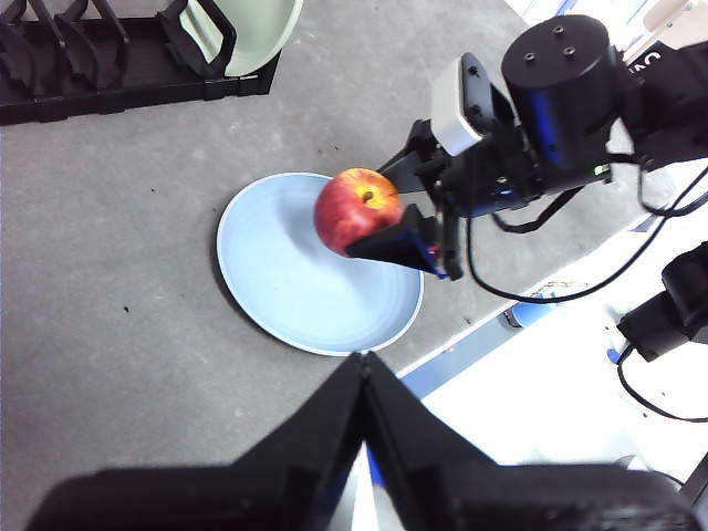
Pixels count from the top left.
From the apple @ x=356, y=208, how far is the rack @ x=99, y=83?
A: 61.5 cm
B: 18.4 cm
C: 27.5 cm
D: 41.1 cm
C

What's the depth of the rack @ x=99, y=83 in this frame?
A: 21.1 cm
B: 101.2 cm
C: 46.2 cm
C

depth of point x=97, y=226
A: 41.1 cm
B: 117.3 cm
C: 69.4 cm
D: 198.3 cm
A

Depth estimate for the apple @ x=356, y=208, please.
A: 39.5 cm
B: 20.2 cm
A

Estimate the true distance between the pale green plate @ x=249, y=28 and point x=291, y=76.
A: 9.9 cm
B: 19.4 cm
A

